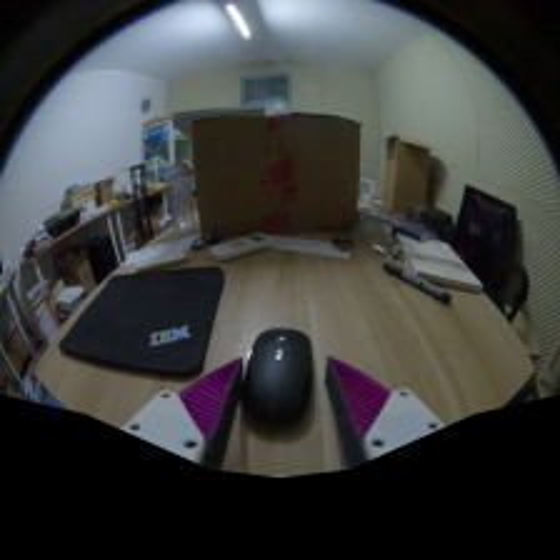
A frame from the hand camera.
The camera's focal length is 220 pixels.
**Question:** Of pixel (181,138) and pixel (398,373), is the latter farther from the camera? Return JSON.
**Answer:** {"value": false}

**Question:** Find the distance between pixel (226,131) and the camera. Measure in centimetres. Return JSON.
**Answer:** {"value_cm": 39.8}

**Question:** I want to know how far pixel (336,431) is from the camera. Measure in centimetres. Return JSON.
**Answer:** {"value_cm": 13.7}

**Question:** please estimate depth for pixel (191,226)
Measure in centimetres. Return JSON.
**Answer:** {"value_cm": 61.8}

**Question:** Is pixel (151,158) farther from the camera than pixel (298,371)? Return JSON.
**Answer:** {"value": true}

